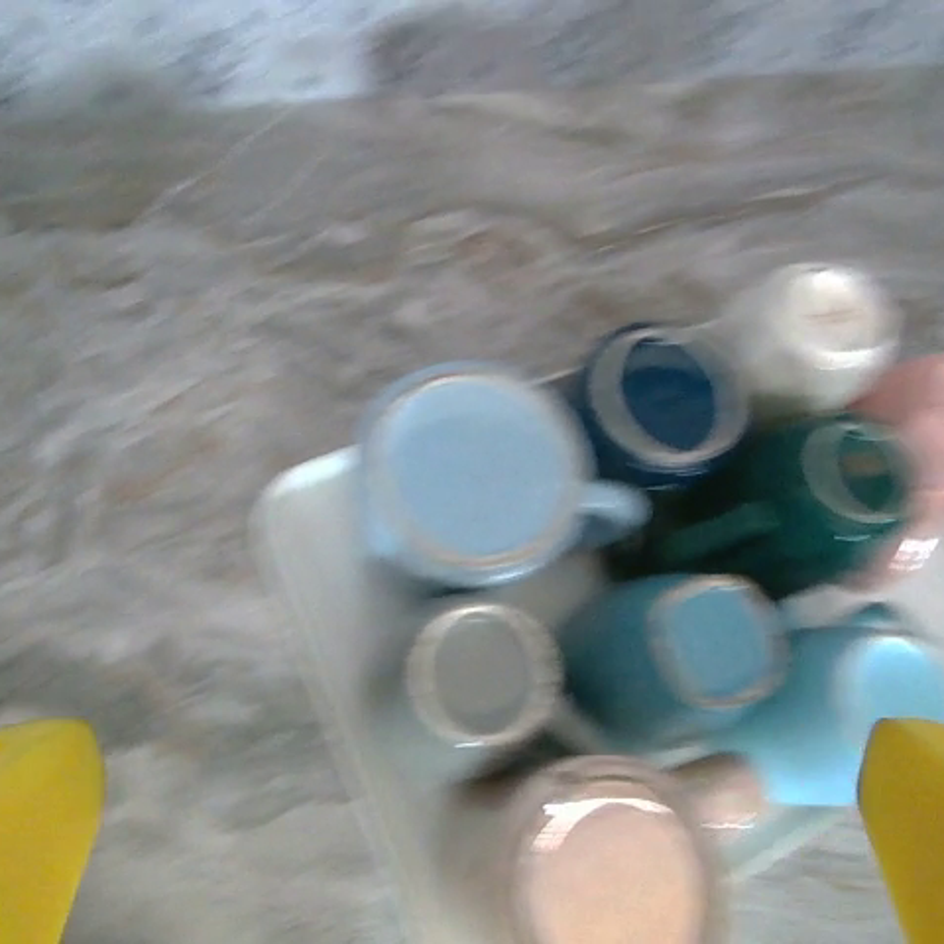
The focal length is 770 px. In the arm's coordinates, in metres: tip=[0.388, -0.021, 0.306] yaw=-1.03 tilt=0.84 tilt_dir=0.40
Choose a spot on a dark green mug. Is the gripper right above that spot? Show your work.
Dark green mug: at (809, 500)
Where the gripper would land: (384, 776)
Offset right in the image ≈ 0.172 m
Offset up in the image ≈ 0.110 m
Image right, in the arm's axes = (cos(yaw), sin(yaw)) = (cos(-1.03), sin(-1.03)) = (0.515, -0.857)
Image up, in the arm's axes = (-sin(yaw), cos(yaw)) = (0.857, 0.515)
Move = offset right × image right + offset up × image up = 0.172 × (0.515, -0.857) + 0.110 × (0.857, 0.515) = (0.183, -0.091) m
New position = tip + move = (0.388, -0.021) + (0.183, -0.091) = (0.571, -0.112) m
Length of the move = √(0.183² + (-0.091)²) = 0.204 m
Lined up (within 0.02 m)? 0.204 ≥ 0.02, so no
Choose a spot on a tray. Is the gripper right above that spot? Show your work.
Tray: at (343, 598)
Where the gripper would land: (384, 776)
Offset right in the image ≈ -0.025 m
Offset up in the image ≈ 0.083 m
Image right, in the arm's axes = (cos(yaw), sin(yaw)) = (cos(-1.03), sin(-1.03)) = (0.515, -0.857)
Image up, in the arm's axes = (-sin(yaw), cos(yaw)) = (0.857, 0.515)
Move = offset right × image right + offset up × image up = -0.025 × (0.515, -0.857) + 0.083 × (0.857, 0.515) = (0.058, 0.064) m
New position = tip + move = (0.388, -0.021) + (0.058, 0.064) = (0.446, 0.043) m
Length of the move = √(0.058² + 0.064²) = 0.086 m
Lined up (within 0.02 m)? 0.086 ≥ 0.02, so no
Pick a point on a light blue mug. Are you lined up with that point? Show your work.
Light blue mug: at (478, 486)
Where the gripper would land: (384, 776)
Offset right in the image ≈ 0.031 m
Offset up in the image ≈ 0.114 m
Image right, in the arm's axes = (cos(yaw), sin(yaw)) = (cos(-1.03), sin(-1.03)) = (0.515, -0.857)
Image up, in the arm's axes = (-sin(yaw), cos(yaw)) = (0.857, 0.515)
Move = offset right × image right + offset up × image up = 0.031 × (0.515, -0.857) + 0.114 × (0.857, 0.515) = (0.114, 0.032) m
New position = tip + move = (0.388, -0.021) + (0.114, 0.032) = (0.502, 0.011) m
Length of the move = √(0.114² + 0.032²) = 0.118 m
Lined up (within 0.02 m)? 0.118 ≥ 0.02, so no
